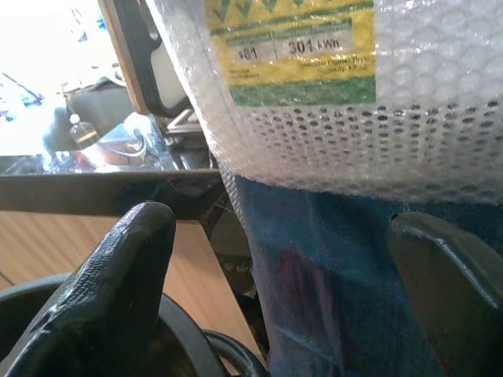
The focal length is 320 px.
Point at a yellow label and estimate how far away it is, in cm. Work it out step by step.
Pixel: (269, 42)
Edges: (216, 51), (373, 51)
Apparent span = 373 - 216 = 157 px
True span ≈ 7.7 cm
Distance = focal length · true span / apparent span = 320 · 7.7 / 157 = 15.7 cm
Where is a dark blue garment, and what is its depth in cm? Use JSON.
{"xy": [339, 316], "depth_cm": 29.1}
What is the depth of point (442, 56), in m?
0.126
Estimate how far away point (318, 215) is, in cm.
23.0
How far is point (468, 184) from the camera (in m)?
0.166
